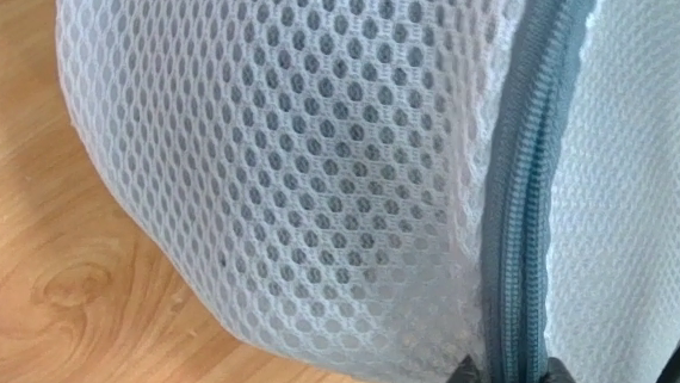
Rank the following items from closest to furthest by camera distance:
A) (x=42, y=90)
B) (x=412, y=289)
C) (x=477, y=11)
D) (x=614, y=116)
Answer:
(x=477, y=11)
(x=412, y=289)
(x=614, y=116)
(x=42, y=90)

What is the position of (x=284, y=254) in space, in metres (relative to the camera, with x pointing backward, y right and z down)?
(-0.143, -0.009, 0.012)

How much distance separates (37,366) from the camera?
0.214m

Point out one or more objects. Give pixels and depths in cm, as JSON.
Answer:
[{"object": "laundry bag", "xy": [314, 110], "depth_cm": 13.5}]

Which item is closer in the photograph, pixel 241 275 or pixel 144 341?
pixel 241 275

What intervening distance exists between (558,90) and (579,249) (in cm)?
7.6

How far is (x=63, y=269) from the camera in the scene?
21.6 centimetres

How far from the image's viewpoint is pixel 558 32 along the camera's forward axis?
0.110m

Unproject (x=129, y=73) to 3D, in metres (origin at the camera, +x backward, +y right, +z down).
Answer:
(-0.159, -0.038, -0.021)

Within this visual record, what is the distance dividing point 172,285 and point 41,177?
4.2cm

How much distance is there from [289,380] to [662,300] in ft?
0.378

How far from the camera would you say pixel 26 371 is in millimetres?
213

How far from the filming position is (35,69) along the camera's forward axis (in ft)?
0.697

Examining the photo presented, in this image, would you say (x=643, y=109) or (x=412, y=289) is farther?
(x=643, y=109)

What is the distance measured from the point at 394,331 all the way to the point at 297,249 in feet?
0.074

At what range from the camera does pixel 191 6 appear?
147mm

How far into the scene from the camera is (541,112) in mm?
112

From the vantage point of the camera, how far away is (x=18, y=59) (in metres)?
0.211
